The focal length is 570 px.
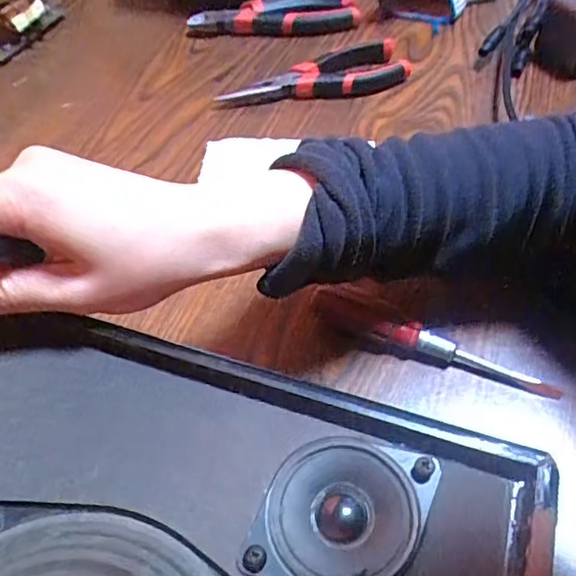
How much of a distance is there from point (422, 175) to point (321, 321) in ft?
0.353

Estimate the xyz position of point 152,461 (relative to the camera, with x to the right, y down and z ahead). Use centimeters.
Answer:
(-4.9, 6.4, 20.9)

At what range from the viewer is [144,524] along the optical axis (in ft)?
0.629

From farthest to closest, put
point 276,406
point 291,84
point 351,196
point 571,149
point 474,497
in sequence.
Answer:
point 291,84, point 571,149, point 351,196, point 276,406, point 474,497

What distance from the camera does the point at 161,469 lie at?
0.679 ft

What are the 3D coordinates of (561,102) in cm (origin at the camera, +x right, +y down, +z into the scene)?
(21.6, -14.7, 45.3)

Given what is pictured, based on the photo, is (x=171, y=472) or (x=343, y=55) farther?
(x=343, y=55)

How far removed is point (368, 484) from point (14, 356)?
151 mm

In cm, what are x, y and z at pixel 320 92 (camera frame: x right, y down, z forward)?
(2.6, -15.8, 46.4)

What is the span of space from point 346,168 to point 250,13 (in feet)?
1.090

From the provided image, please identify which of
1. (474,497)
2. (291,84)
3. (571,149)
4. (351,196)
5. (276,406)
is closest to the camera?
(474,497)

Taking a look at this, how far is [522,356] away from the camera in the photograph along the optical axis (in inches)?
12.61

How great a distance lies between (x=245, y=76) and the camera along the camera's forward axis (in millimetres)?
478

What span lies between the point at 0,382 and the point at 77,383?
1.22 inches

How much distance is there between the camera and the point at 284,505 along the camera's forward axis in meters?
0.197

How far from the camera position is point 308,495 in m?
0.201

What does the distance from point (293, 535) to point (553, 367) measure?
0.635 feet

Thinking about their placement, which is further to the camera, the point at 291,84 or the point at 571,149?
the point at 291,84

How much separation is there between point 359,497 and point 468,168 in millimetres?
158

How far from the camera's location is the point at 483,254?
0.290m

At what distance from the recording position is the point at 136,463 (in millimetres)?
209

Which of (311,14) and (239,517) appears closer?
(239,517)

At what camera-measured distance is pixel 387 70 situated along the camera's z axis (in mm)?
461
